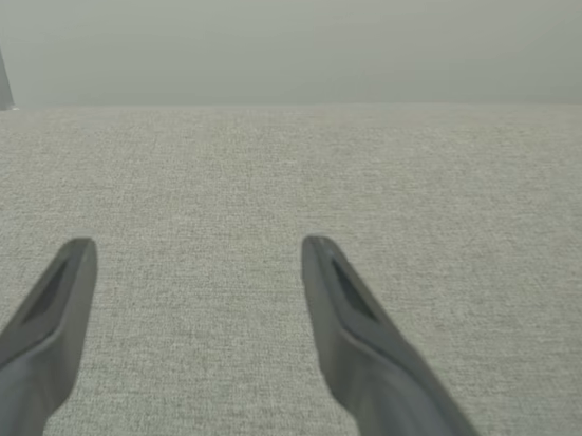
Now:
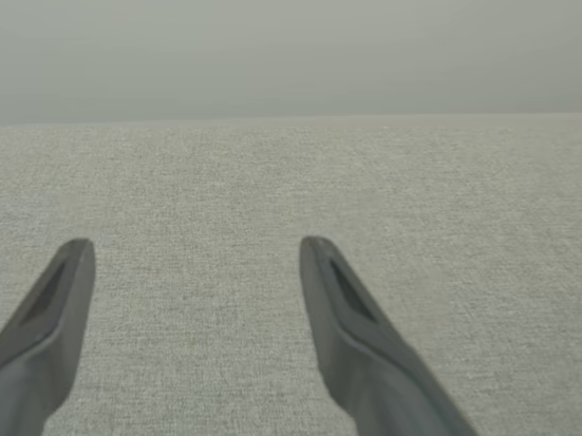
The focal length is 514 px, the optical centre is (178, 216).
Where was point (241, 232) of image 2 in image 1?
[312, 206]
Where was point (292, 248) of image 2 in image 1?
[361, 222]
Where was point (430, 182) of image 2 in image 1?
[496, 165]
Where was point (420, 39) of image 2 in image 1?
[484, 31]
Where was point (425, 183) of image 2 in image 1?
[490, 166]
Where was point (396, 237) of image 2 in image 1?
[463, 214]
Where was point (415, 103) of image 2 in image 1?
[475, 96]
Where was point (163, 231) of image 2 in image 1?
[237, 203]
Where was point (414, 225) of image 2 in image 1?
[480, 204]
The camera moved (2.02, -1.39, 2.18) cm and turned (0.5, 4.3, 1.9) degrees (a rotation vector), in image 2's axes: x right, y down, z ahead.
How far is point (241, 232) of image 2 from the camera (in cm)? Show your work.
In image 1: (312, 206)
Lens distortion: small
Without the rotation = (312, 206) rotated by (-0.5, -4.3, -1.9) degrees = (271, 207)
Shift in x = 271 - 241 = 30 px
Pixels from centre = 271 - 178 = 93 px
Depth = (focal length * move right - pixels from centre * move ahead) / shift = (514 * 2.02 - 93 * 2.18) / 30 = (1038.28 - 202.74) / 30 = 835.54 / 30 = 27.9 cm
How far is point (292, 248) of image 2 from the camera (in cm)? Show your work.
In image 1: (361, 222)
Lens distortion: small
Without the rotation = (361, 222) rotated by (-0.5, -4.3, -1.9) degrees = (319, 221)
Shift in x = 319 - 292 = 27 px
Pixels from centre = 319 - 178 = 141 px
Depth = (focal length * move right - pixels from centre * move ahead) / shift = (514 * 2.02 - 141 * 2.18) / 27 = (1038.28 - 307.38) / 27 = 730.9 / 27 = 27.1 cm
